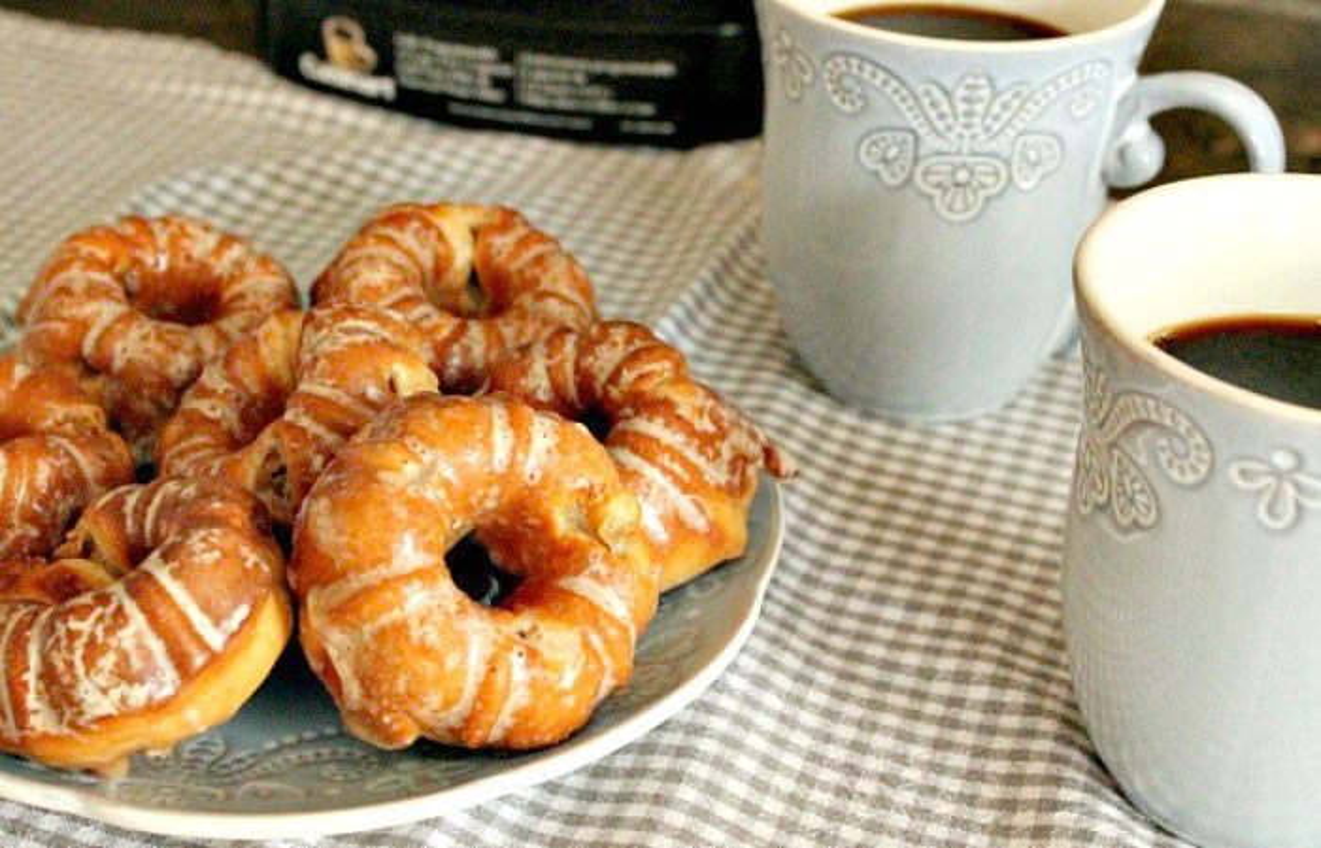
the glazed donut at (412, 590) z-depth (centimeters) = 47
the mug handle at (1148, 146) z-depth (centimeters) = 60
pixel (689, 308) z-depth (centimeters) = 68
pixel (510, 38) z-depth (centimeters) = 74
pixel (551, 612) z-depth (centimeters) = 48
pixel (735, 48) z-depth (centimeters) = 74
